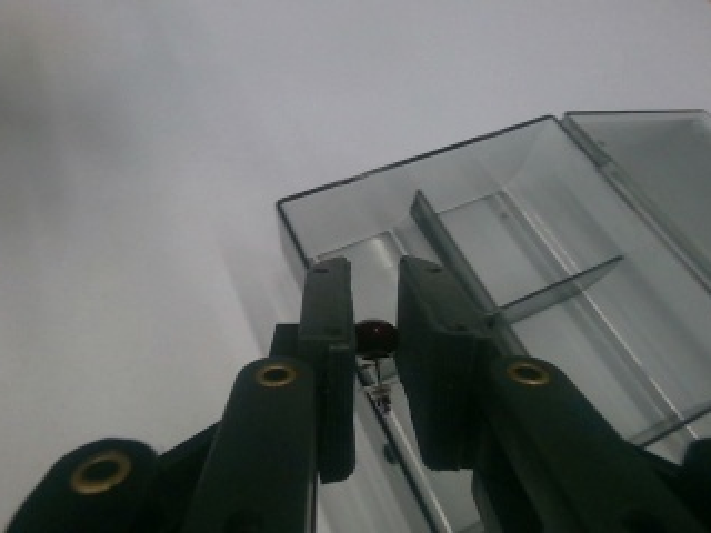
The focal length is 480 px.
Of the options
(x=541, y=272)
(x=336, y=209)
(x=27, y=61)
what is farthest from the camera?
(x=27, y=61)

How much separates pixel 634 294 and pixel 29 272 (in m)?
0.246

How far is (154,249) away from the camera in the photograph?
205mm

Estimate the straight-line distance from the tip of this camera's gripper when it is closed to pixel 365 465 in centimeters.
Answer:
8.7

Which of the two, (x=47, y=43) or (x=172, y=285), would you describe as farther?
(x=47, y=43)

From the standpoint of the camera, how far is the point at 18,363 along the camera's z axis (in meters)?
0.175

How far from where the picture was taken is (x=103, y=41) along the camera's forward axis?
0.272 m

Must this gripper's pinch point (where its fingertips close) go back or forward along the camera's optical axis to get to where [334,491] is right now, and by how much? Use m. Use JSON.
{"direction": "forward", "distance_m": 0.052}

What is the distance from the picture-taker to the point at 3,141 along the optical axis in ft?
0.746

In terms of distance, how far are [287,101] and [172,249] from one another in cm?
10.8

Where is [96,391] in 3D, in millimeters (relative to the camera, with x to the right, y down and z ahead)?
(-96, 47, 173)

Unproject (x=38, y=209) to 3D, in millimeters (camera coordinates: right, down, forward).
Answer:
(-144, -26, 210)

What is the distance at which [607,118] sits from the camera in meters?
0.271

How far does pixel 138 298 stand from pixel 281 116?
0.121 m

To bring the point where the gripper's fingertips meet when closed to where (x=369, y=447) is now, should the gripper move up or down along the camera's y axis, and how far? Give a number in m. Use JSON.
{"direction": "down", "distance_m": 0.059}

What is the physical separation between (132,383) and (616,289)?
0.194 m

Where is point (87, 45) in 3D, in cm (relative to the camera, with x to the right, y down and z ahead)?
(-15.6, -12.9, 26.8)

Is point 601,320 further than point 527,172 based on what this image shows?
No

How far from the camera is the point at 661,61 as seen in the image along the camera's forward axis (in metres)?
0.305

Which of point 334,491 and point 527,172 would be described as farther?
point 527,172

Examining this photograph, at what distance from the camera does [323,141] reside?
0.247 meters

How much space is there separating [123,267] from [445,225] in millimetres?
144

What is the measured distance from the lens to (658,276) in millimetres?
184

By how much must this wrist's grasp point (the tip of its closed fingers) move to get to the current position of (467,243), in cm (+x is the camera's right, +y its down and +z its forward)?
(4.9, -1.7, 10.9)

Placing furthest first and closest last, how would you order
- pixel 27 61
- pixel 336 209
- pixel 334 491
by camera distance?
1. pixel 27 61
2. pixel 336 209
3. pixel 334 491

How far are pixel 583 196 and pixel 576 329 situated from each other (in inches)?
2.16

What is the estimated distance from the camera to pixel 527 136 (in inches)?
8.12
